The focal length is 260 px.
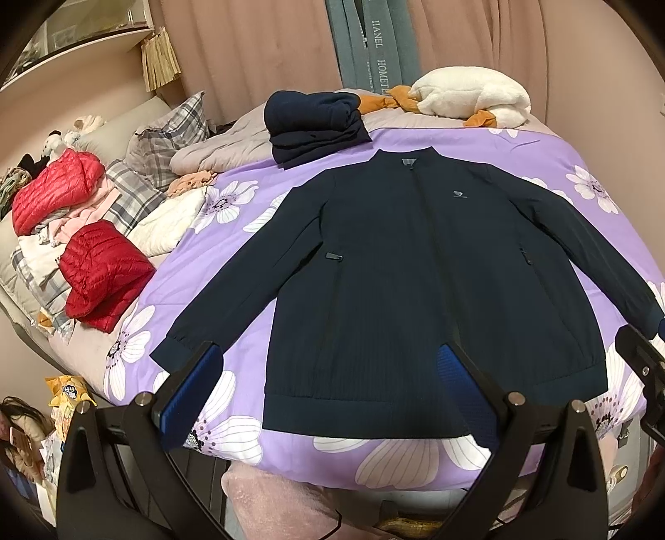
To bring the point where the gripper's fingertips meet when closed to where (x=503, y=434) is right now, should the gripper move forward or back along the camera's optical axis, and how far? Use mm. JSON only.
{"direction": "back", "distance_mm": 78}

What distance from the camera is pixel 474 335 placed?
28.4 cm

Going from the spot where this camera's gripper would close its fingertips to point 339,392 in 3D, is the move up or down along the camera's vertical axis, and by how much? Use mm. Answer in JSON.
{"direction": "down", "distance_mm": 105}

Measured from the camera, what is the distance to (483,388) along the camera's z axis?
2.80 inches

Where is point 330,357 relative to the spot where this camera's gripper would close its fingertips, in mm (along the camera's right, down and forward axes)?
(-3, 71, 173)

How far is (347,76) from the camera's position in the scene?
113.0cm

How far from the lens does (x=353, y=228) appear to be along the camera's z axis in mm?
461

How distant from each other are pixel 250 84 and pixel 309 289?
4.808ft

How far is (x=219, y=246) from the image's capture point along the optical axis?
531 mm

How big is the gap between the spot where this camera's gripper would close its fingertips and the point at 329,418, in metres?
0.181

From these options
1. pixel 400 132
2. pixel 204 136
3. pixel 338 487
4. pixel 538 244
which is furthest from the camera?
pixel 204 136

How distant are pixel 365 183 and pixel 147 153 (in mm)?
885

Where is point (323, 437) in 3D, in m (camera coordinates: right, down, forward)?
(-0.010, 0.187, 0.243)

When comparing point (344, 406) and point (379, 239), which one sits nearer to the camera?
point (344, 406)

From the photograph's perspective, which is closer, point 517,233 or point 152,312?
point 517,233

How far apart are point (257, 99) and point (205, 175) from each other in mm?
799

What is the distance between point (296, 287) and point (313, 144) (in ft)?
1.752

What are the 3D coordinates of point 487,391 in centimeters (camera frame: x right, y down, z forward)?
(5.4, 4.2, 6.9)

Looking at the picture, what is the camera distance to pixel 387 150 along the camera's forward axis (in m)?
0.720

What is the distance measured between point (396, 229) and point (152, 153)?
999 mm

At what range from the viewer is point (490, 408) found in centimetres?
6.2

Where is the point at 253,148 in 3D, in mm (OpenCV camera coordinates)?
(-293, -453, 833)

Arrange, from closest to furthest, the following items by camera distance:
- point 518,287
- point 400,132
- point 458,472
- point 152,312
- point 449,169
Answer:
point 458,472 → point 518,287 → point 152,312 → point 449,169 → point 400,132

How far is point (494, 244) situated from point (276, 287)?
1.235 feet

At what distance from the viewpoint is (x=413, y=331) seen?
30.6cm

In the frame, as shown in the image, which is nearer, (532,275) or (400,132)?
(532,275)

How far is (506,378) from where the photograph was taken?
0.771 ft
